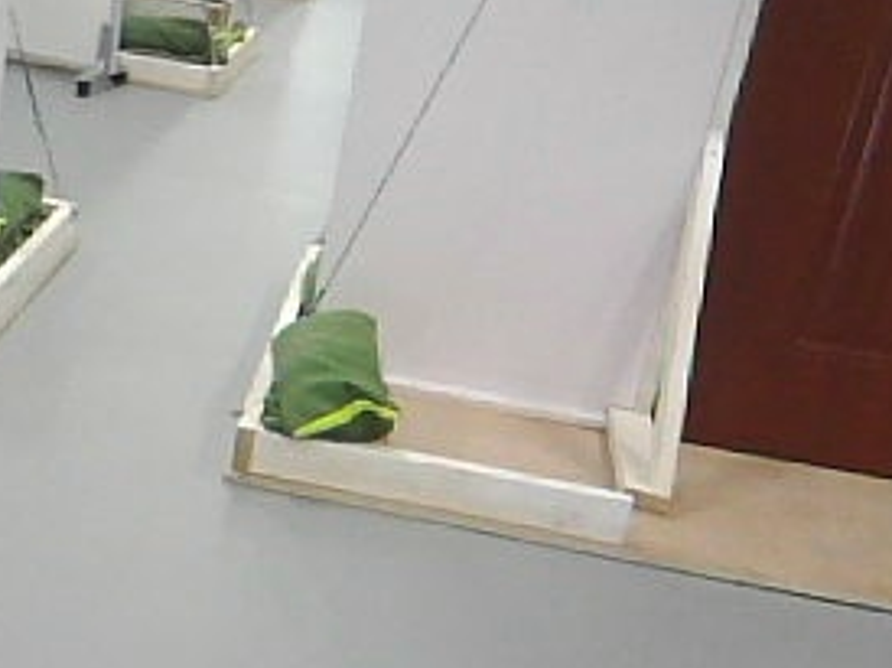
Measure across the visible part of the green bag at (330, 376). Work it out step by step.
Actual size: about 18.1 cm
Opposite edges: (271, 376), (382, 376)
Size in the image = 382 - 271 = 111 px
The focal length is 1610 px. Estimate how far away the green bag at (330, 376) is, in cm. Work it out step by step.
Distance = focal length * actual size / size in the image = 1610 * 18.1 / 111 = 262.5 cm
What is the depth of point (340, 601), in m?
2.266
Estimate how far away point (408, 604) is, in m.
2.288
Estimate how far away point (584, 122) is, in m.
2.843
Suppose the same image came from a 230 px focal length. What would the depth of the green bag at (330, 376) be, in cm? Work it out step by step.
Distance = focal length * actual size / size in the image = 230 * 18.1 / 111 = 37.5 cm
